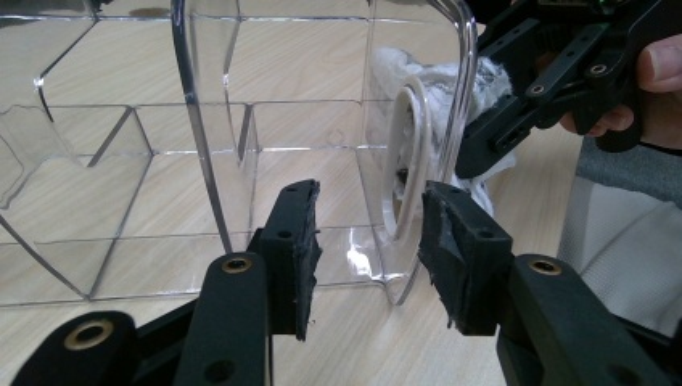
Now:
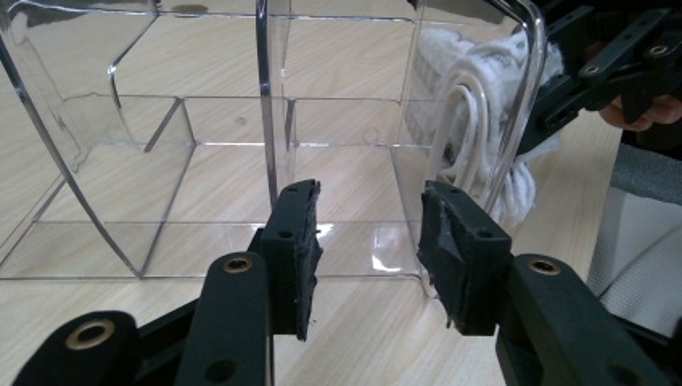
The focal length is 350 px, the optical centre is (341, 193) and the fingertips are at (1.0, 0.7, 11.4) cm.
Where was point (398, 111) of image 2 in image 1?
[360, 112]
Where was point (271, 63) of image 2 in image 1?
[197, 71]
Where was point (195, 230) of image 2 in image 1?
[151, 245]
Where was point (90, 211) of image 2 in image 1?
[16, 236]
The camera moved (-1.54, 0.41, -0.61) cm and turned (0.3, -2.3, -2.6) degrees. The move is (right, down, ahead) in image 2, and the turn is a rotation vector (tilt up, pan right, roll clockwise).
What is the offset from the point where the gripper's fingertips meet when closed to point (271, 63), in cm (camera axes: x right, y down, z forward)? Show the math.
In image 1: (197, 71)
Lens distortion: small
Without the rotation = (197, 71) rotated by (-0.3, 2.3, 2.6) degrees = (219, 69)
Shift in x = 219 − 271 = -52 px
Pixels from centre = 219 − 341 = -122 px
Depth = (focal length × move right − pixels from centre × move ahead) ÷ shift = (350 × (-1.54) − (-122) × (-0.61)) ÷ (-52) = (-539 − 74.42) ÷ (-52) = -613.42 ÷ (-52) = 11.8 cm
Right of the camera = (x − centre x) × depth ÷ focal length = (271 − 341) × 11.8 ÷ 350 = -2.4 cm
Down from the camera = (y − centre y) × depth ÷ focal length = (63 − 193) × 11.8 ÷ 350 = -4.4 cm
Offset = (right, down, depth) − fingertips = (-2.4, -4.4, 11.8) − (1.0, 0.7, 11.4) = (-3.4, -5.1, 0.4) cm
If I closed now, would that point be between the fingertips? no
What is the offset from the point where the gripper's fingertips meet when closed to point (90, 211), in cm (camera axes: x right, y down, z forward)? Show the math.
In image 1: (16, 236)
Lens distortion: small
Without the rotation = (16, 236) rotated by (-0.3, 2.3, 2.6) degrees = (39, 222)
Shift in x = 39 − 90 = -51 px
Pixels from centre = 39 − 341 = -302 px
Depth = (focal length × move right − pixels from centre × move ahead) ÷ shift = (350 × (-1.54) − (-302) × (-0.61)) ÷ (-51) = (-539 − 184.22) ÷ (-51) = -723.22 ÷ (-51) = 14.2 cm
Right of the camera = (x − centre x) × depth ÷ focal length = (90 − 341) × 14.2 ÷ 350 = -10.2 cm
Down from the camera = (y − centre y) × depth ÷ focal length = (211 − 193) × 14.2 ÷ 350 = 0.7 cm
Offset = (right, down, depth) − fingertips = (-10.2, 0.7, 14.2) − (1.0, 0.7, 11.4) = (-11.2, 0.0, 2.8) cm
If I closed now, would that point be between the fingertips? no
